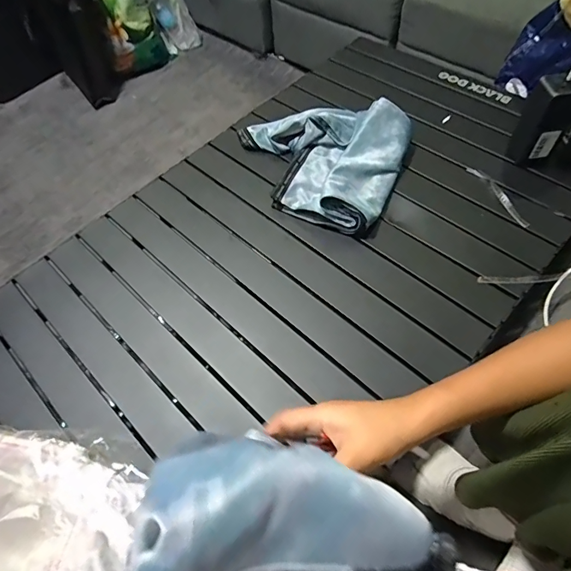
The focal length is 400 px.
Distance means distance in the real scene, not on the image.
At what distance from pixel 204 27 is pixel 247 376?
172.2 cm

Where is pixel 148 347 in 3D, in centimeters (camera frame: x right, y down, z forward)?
(-19.0, 8.6, 55.6)

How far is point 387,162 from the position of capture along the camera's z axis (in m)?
0.658

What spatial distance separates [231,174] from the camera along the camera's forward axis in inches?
28.34

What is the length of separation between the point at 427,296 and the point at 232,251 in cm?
29.9

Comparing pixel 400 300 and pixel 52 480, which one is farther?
pixel 400 300

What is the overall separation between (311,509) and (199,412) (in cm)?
42.8

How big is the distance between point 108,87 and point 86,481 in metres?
1.595

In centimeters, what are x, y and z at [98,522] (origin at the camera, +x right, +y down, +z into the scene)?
(-19.9, 25.3, 42.8)

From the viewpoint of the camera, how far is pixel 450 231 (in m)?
0.620

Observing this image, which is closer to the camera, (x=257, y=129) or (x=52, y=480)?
(x=52, y=480)

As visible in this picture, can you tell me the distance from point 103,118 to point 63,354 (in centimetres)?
135.2

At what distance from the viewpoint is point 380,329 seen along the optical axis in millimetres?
547

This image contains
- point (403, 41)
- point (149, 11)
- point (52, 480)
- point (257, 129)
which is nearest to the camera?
point (52, 480)

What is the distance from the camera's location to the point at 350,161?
654 mm

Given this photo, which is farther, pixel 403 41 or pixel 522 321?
pixel 403 41

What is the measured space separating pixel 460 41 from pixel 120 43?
4.078 ft

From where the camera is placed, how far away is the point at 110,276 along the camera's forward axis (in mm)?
622

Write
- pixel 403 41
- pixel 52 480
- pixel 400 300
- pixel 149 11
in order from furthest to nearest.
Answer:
1. pixel 149 11
2. pixel 403 41
3. pixel 400 300
4. pixel 52 480

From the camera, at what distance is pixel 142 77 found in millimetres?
1668

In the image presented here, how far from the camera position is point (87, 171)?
139.5cm

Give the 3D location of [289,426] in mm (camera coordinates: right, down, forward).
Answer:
(3, 117, 334)

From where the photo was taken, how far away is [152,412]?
507 mm
